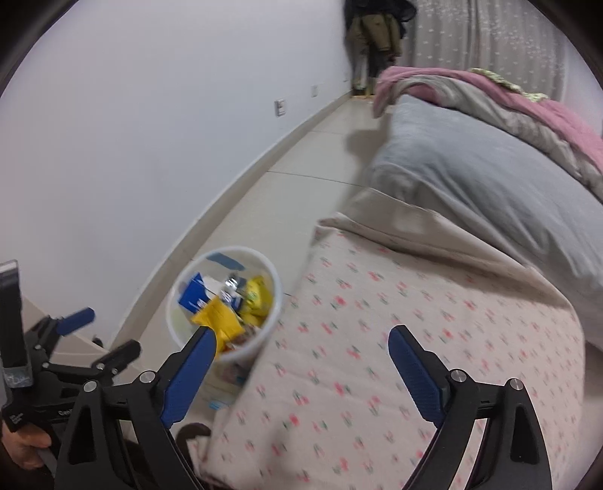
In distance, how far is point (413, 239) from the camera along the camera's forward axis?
287 millimetres

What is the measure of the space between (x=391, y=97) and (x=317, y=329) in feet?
3.466

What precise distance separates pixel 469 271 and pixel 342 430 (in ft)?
0.935

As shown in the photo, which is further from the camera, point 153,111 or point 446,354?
point 153,111

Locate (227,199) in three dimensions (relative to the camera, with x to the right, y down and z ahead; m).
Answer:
(-0.298, -0.257, 0.859)

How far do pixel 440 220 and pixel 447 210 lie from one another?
0.066 feet

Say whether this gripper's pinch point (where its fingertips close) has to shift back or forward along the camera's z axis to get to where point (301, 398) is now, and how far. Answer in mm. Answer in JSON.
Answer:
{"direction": "forward", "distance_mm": 89}

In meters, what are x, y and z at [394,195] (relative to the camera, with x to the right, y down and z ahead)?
(0.118, -0.089, 0.274)

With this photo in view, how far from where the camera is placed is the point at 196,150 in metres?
0.645

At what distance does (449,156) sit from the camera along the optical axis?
255mm

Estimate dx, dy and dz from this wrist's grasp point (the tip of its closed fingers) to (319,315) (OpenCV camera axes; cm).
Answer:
(1.8, 2.4, 14.6)

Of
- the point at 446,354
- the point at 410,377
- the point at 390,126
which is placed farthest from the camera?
the point at 390,126

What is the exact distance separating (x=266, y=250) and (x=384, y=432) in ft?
2.117

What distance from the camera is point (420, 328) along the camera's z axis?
253mm

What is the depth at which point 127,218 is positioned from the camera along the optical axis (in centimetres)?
49.1

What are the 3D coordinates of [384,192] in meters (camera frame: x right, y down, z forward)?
(0.107, -0.096, 0.282)

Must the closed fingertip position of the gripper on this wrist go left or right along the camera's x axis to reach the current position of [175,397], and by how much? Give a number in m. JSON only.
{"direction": "left", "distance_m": 0.046}

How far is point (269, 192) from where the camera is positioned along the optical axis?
0.955 meters

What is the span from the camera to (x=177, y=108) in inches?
19.73

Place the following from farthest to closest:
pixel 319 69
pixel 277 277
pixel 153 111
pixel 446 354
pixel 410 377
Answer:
1. pixel 319 69
2. pixel 153 111
3. pixel 277 277
4. pixel 446 354
5. pixel 410 377

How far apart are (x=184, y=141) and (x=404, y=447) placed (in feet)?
2.813

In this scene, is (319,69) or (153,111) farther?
(319,69)

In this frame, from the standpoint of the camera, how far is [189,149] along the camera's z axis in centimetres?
61.5

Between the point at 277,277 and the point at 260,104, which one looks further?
the point at 260,104

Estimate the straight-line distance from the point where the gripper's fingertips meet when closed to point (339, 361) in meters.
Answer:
0.137

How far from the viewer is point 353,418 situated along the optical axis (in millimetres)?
201

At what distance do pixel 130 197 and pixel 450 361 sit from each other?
75.3 centimetres
